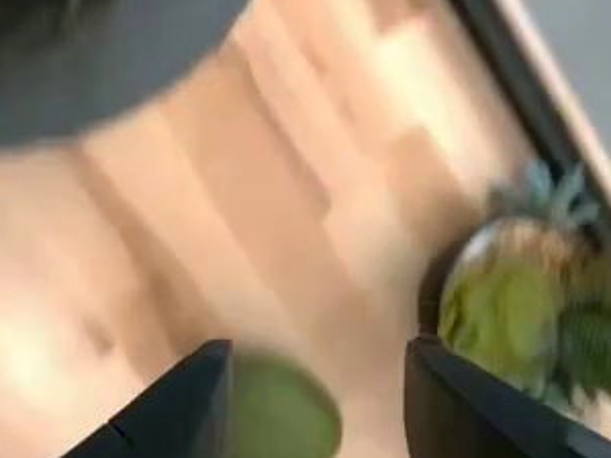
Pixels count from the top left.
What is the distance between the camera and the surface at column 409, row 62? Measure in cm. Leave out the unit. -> 41.0
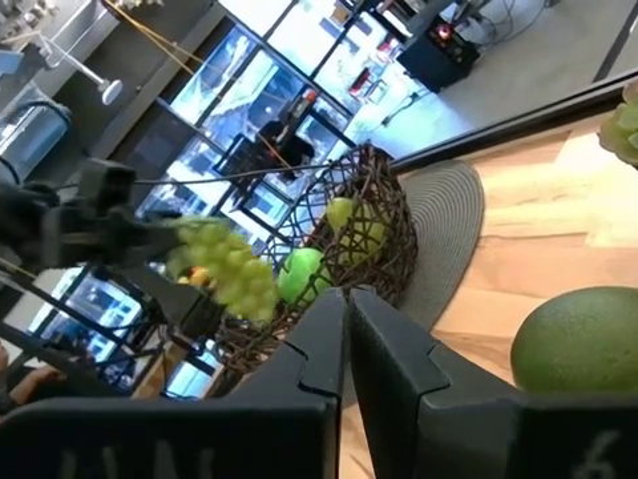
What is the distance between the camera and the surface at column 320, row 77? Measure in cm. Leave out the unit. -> 430.7
